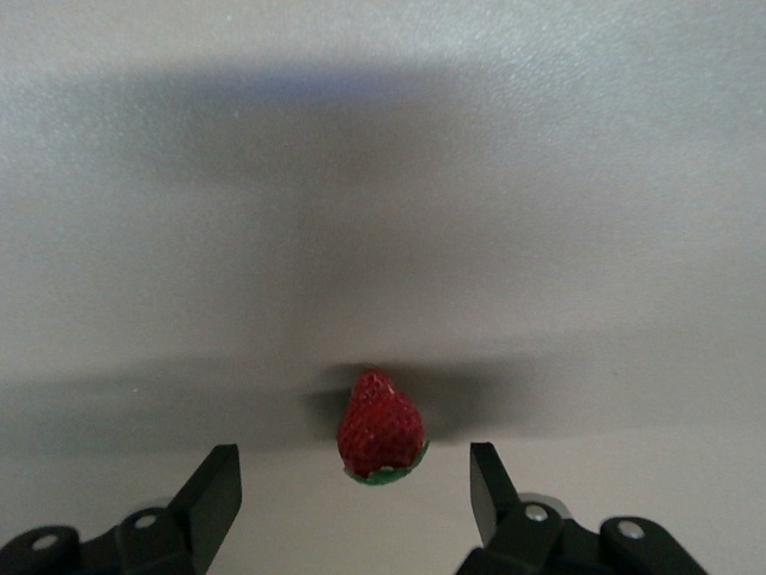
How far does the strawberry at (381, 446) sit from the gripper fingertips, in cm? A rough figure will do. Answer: about 2 cm
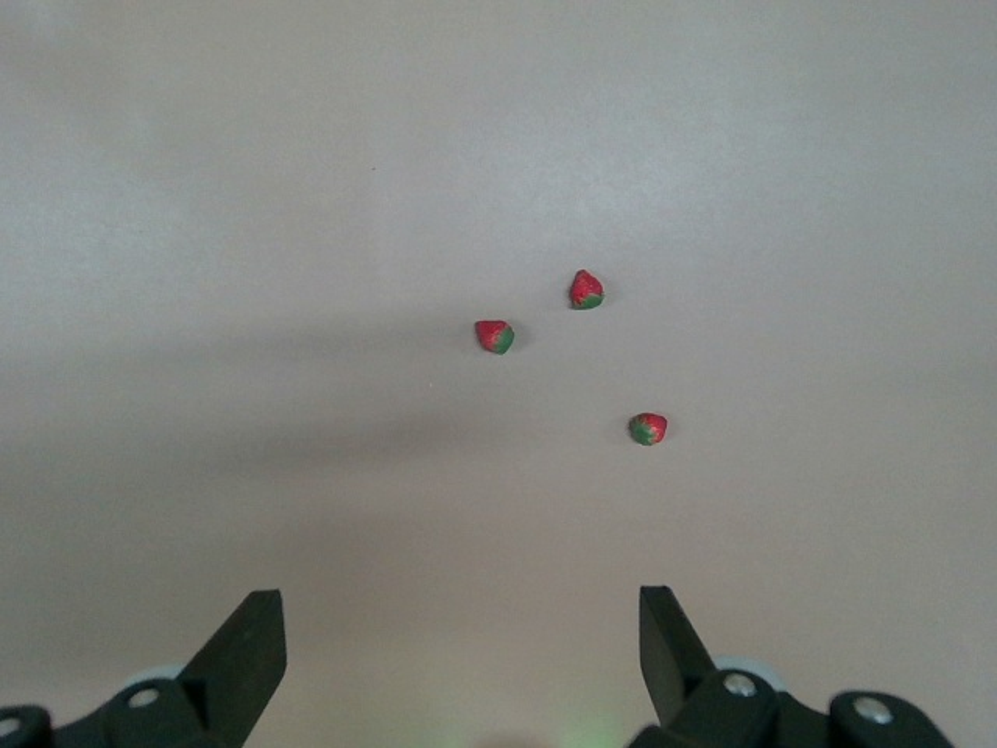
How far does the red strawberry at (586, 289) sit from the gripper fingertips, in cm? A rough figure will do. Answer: about 45 cm
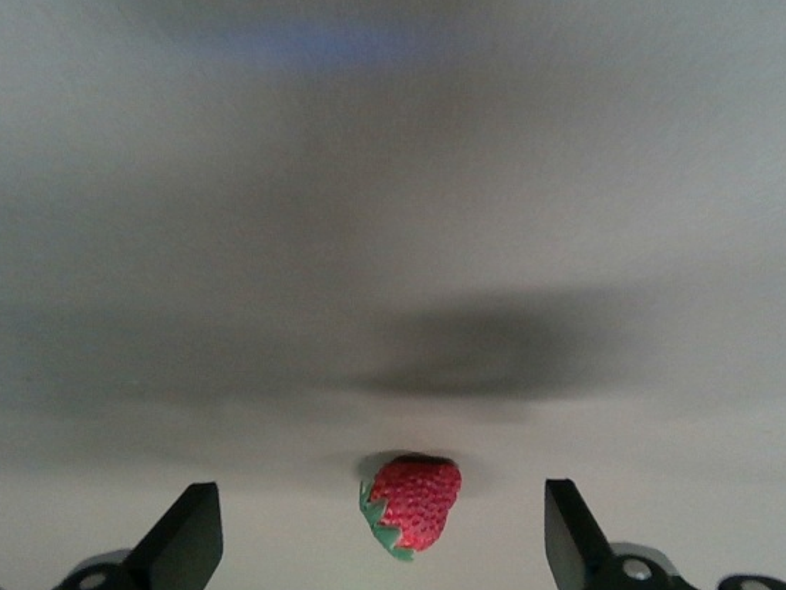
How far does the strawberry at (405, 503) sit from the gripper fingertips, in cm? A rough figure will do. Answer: about 4 cm
